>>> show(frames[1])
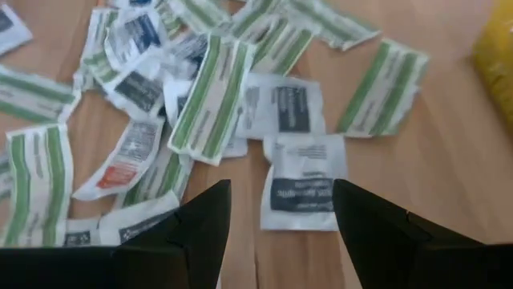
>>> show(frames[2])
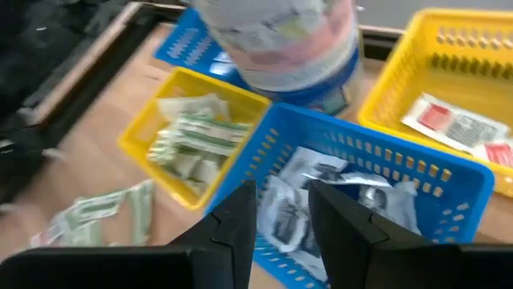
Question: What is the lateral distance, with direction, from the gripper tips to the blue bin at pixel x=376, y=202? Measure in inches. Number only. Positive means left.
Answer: -2.6

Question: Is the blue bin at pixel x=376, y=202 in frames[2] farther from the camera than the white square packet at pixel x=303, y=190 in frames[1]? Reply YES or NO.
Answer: YES

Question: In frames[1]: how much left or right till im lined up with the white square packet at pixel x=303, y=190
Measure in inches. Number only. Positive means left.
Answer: -0.5

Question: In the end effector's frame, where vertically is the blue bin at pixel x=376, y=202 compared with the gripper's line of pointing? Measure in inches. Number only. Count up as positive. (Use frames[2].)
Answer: -1.6

